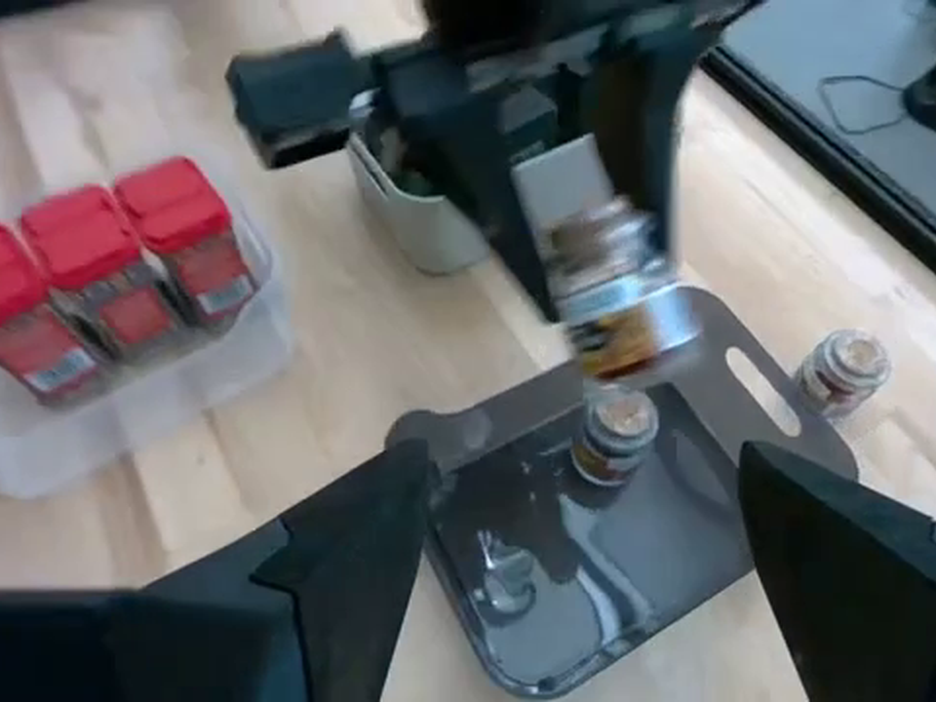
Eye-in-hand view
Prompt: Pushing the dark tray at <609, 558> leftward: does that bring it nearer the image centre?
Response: yes

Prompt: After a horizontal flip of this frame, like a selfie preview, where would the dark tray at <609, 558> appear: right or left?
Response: left

